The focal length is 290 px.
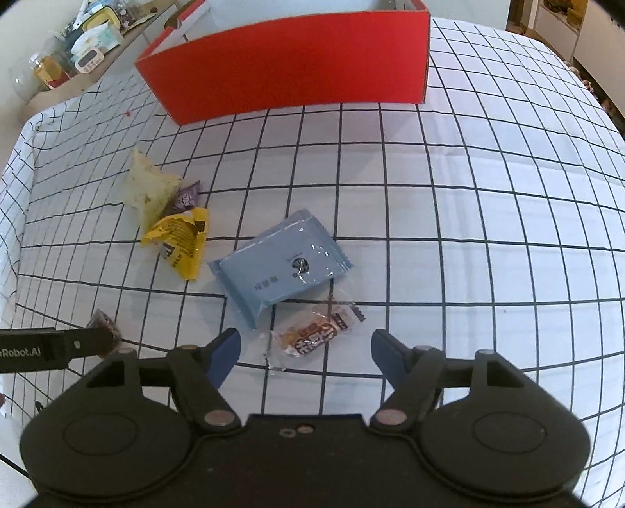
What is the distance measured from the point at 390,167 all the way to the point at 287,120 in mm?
116

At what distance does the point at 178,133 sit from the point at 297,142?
6.11 inches

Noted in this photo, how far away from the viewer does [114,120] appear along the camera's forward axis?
357 millimetres

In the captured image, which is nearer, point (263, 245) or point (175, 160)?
point (263, 245)

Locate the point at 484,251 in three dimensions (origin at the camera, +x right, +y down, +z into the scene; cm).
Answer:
(13.0, -1.1, 18.3)

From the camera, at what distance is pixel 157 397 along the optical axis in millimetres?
176

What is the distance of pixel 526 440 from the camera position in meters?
0.04

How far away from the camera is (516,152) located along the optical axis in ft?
0.68

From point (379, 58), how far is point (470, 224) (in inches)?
6.21

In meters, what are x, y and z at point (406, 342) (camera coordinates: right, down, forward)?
(0.064, 0.048, 0.174)

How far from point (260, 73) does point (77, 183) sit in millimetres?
314

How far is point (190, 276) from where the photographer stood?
0.716ft

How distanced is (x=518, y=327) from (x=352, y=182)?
0.549ft

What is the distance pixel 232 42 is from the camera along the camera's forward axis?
0.19m

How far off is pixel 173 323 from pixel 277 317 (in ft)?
0.28

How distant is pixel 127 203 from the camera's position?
0.759 ft

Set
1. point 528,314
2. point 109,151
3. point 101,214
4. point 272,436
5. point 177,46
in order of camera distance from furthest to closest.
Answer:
point 109,151 → point 101,214 → point 177,46 → point 528,314 → point 272,436

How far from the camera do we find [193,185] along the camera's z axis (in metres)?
0.25

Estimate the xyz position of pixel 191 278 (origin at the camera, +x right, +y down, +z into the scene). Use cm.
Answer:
(-9.0, 0.9, 21.8)

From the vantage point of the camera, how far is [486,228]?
0.617 ft

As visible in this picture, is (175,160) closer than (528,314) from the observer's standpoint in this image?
No

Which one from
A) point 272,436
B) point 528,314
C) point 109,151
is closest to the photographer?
point 272,436
